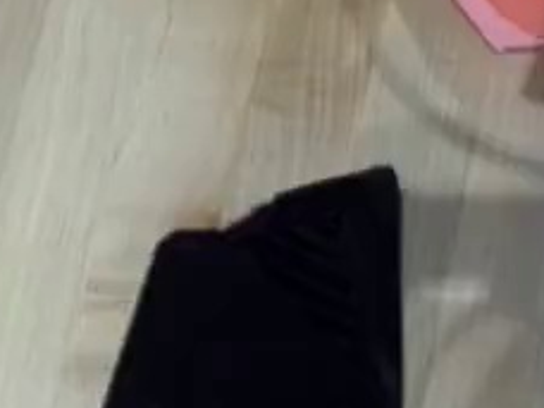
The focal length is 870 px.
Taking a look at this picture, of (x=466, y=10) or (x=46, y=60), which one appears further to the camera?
(x=46, y=60)

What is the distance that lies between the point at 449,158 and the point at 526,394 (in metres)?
0.092

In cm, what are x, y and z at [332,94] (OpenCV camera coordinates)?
(2.4, -4.3, 34.2)

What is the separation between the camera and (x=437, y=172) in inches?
13.04

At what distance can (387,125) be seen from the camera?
33.7 cm

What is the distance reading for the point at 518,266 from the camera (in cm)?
32.2

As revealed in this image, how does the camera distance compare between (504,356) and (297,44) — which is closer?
(504,356)

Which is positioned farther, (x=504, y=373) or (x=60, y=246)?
(x=60, y=246)

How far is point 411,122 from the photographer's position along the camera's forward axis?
1.099 feet

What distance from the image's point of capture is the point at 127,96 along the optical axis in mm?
359

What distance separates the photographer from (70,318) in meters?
0.356

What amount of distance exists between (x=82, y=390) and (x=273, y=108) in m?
0.130

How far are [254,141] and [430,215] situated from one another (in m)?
0.076

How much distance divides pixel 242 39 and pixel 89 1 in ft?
0.218

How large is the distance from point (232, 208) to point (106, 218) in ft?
0.166

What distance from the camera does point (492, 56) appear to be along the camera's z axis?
0.330 meters

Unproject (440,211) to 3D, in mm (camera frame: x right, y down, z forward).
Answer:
(65, 3, 330)

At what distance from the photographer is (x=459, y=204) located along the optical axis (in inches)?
12.94

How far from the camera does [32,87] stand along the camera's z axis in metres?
0.368

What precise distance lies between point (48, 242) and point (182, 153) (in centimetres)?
6.3

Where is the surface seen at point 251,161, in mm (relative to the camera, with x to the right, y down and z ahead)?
(-8, -17, 347)
